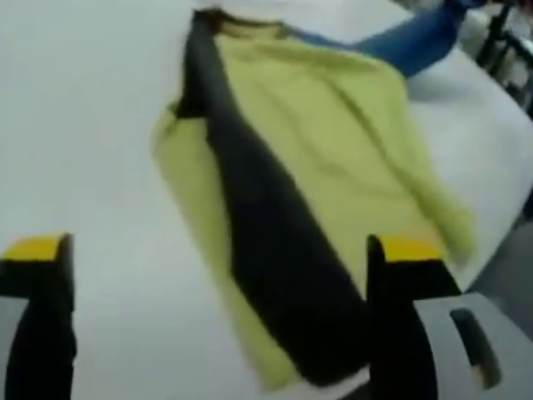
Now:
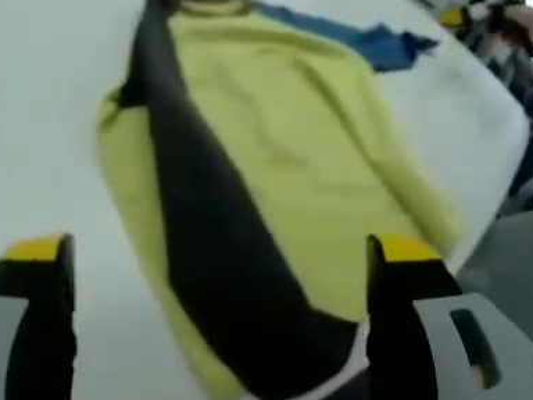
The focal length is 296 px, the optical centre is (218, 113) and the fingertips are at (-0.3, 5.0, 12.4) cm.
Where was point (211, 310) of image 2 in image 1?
[272, 300]
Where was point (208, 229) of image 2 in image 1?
[270, 226]
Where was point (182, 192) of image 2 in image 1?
[245, 196]
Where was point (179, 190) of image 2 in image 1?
[242, 195]
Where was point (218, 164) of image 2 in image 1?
[274, 171]
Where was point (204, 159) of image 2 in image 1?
[262, 166]
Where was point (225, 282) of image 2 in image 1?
[285, 273]
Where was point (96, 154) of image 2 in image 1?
[158, 163]
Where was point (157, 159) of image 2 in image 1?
[219, 166]
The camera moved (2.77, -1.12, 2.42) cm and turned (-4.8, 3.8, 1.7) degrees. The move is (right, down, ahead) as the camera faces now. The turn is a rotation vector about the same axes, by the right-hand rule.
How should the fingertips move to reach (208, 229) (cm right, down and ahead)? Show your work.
In image 1: (270, 226)
Lens distortion: too large to triangulate
Estimated depth ≈ 16.2 cm
Right of the camera ≈ -0.5 cm
Down from the camera ≈ 6.8 cm
From the fingertips = (right, down, depth) - fingertips = (-0.5, 6.8, 16.2) - (-0.3, 5.0, 12.4) = (-0.2, 1.8, 3.8) cm
Between the fingers? no
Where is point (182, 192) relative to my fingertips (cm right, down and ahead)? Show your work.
In image 1: (245, 196)
Lens distortion: small
Without the rotation = (245, 196) rotated by (4.8, -3.8, -1.7) degrees = (227, 169)
Disparity in x = 227 - 182 = 45 px
Pixels from centre = 227 - 218 = 9 px
Depth = (focal length * move right - pixels from centre * move ahead) / disparity = (296 * 2.77 - 9 * 2.42) / 45 = (819.92 - 21.78) / 45 = 798.14 / 45 = 17.7 cm
Right of the camera ≈ -2.2 cm
Down from the camera ≈ 4.9 cm
From the fingertips = (right, down, depth) - fingertips = (-2.2, 4.9, 17.7) - (-0.3, 5.0, 12.4) = (-1.9, -0.1, 5.3) cm
Between the fingers? no
